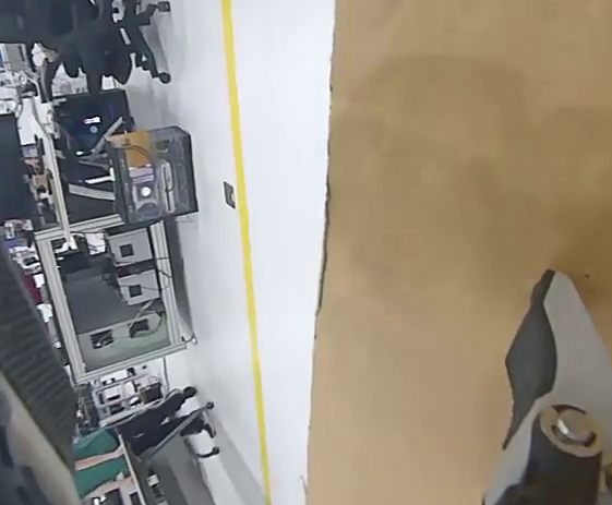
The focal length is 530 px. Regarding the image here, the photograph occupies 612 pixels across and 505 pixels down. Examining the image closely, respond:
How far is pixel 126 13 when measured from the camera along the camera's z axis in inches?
111.45

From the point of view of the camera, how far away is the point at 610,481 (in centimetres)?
8.0

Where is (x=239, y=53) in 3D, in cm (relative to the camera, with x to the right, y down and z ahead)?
(-26.7, -79.9, 207.9)

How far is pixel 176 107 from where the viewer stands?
9.581 feet

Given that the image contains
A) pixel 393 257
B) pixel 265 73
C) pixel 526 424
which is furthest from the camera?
pixel 265 73

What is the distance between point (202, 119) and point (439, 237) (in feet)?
8.617

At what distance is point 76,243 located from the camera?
3.834 m

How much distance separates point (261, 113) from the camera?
204.4 cm

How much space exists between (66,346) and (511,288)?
369.3cm

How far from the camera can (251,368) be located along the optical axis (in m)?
2.867

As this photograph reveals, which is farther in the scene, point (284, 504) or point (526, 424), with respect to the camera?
point (284, 504)

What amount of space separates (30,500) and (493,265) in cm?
10.7

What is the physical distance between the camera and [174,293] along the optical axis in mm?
3586

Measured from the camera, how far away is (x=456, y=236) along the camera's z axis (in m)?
0.132

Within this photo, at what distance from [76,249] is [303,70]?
110.75 inches

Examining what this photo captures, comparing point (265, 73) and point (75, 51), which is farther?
point (75, 51)

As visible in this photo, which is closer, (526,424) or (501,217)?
(526,424)

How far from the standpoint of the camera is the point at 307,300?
2096 mm

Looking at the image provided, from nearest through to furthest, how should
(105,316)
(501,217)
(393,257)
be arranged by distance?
(501,217) → (393,257) → (105,316)

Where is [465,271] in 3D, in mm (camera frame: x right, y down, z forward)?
(40, 5, 133)

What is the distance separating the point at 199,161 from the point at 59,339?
1.630 meters

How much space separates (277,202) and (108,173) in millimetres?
1453

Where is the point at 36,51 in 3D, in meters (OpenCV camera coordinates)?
(-1.586, -1.185, 2.950)
